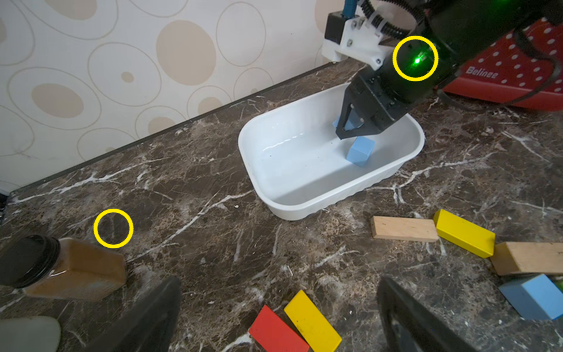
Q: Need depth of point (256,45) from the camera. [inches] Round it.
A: 16 in
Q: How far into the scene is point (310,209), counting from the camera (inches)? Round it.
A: 10 in
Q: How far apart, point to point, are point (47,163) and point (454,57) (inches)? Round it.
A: 25 in
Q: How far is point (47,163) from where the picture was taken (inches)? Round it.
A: 15 in
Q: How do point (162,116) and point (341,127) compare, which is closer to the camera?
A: point (341,127)
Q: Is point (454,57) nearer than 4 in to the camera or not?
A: nope
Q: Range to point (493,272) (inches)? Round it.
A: 9 in
